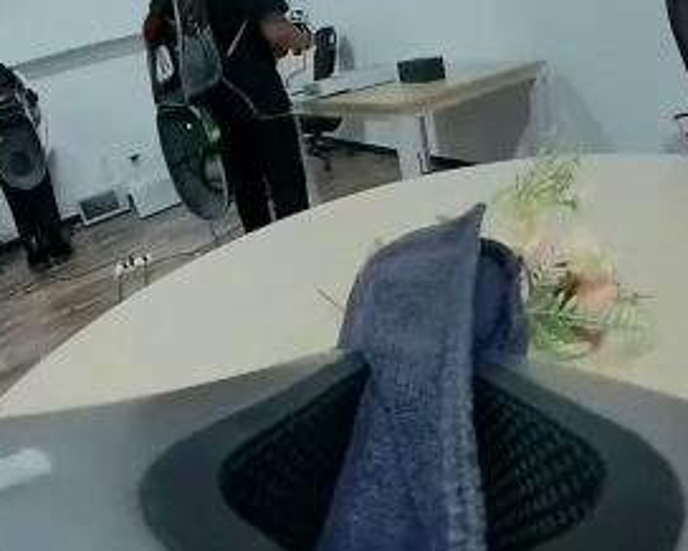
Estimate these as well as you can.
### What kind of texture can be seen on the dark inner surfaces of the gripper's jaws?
They have a grid-like texture of small raised bumps.

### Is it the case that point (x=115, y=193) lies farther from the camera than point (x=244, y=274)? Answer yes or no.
Yes

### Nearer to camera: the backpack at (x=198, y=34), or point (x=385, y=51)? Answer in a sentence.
Checking the backpack at (x=198, y=34) against point (x=385, y=51), the one with less depth is the backpack at (x=198, y=34).

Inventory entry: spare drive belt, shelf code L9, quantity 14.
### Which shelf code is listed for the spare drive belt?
The shelf code is L9.

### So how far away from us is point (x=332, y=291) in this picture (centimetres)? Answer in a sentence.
Seen from the camera, point (x=332, y=291) lies at a depth of 38 cm.

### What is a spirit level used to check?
It is used to check whether a surface is perfectly horizontal or vertical.

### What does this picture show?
A dark blue cloth is held by a gripper over a pale round table with artificial-looking flowers on it, while people in dark clothes wearing bulky gear on their backs stand in the room behind.

